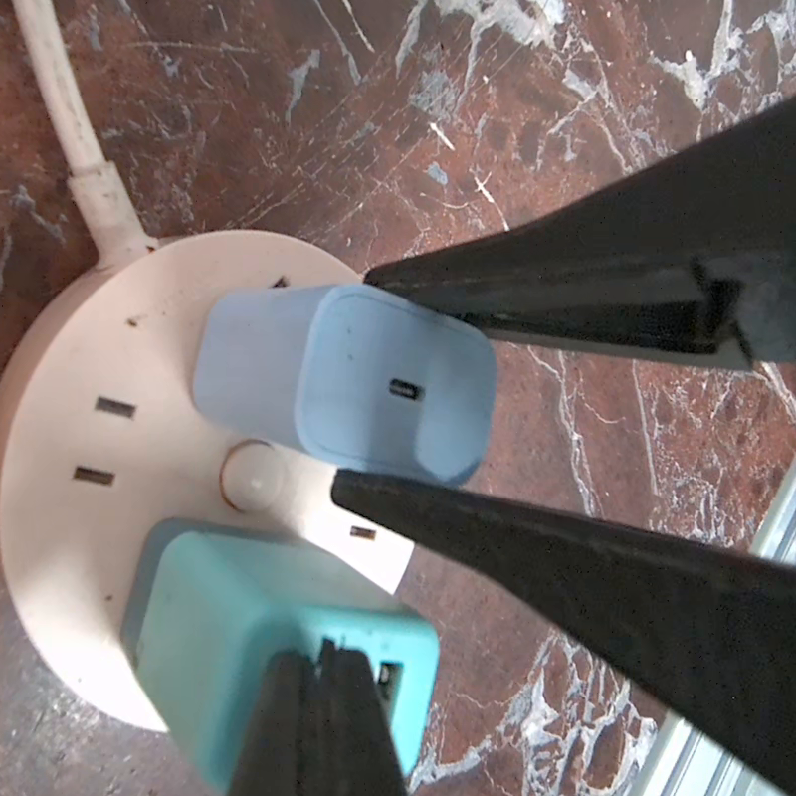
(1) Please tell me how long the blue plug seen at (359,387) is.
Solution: My estimate is 0.057 m.
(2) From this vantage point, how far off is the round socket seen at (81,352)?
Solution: The camera is 0.125 m from the round socket seen at (81,352).
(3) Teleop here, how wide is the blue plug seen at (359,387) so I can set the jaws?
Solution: Somewhere near 0.027 m.
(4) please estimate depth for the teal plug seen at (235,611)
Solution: It's 0.097 m away.
